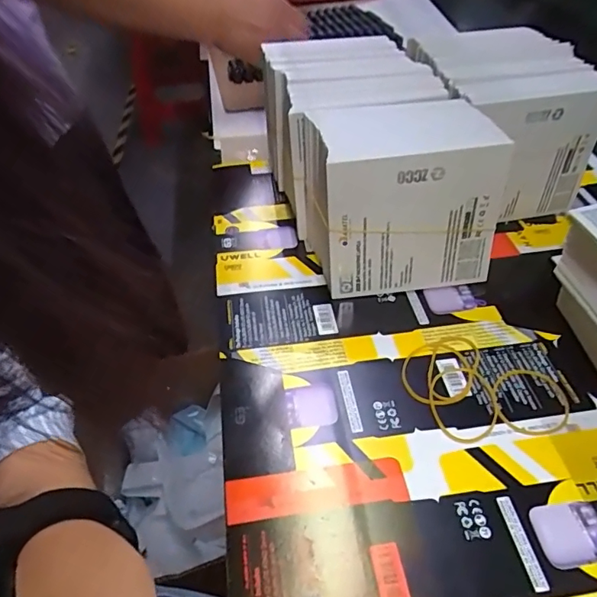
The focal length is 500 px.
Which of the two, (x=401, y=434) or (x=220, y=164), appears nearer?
(x=401, y=434)

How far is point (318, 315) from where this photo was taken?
373 mm

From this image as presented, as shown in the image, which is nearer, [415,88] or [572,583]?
[572,583]

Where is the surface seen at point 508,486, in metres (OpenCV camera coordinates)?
(0.116, 0.104, 0.275)

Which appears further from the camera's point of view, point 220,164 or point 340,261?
point 220,164

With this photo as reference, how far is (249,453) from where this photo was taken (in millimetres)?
293

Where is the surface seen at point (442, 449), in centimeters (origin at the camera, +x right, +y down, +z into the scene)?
(8.5, 8.9, 29.3)

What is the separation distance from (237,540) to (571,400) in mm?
221

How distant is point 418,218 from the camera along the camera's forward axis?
0.344m

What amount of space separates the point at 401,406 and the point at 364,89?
249mm

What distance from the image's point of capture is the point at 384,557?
25.1 cm

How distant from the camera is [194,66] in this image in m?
0.752

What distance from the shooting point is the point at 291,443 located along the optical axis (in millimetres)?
298

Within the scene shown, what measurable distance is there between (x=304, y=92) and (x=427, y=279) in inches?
7.10

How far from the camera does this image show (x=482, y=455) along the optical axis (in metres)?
0.288

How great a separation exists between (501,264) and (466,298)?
0.126 m

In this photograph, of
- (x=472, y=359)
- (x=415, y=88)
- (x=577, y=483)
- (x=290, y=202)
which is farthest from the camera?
(x=290, y=202)

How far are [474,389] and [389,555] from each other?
11.9 cm

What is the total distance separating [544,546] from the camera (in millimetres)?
253

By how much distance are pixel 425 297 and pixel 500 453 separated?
0.449ft

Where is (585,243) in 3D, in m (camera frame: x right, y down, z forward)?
(0.180, -0.035, 0.312)

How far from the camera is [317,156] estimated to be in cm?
35.8

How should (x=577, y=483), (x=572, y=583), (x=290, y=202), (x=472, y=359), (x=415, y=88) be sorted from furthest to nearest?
1. (x=290, y=202)
2. (x=415, y=88)
3. (x=472, y=359)
4. (x=577, y=483)
5. (x=572, y=583)
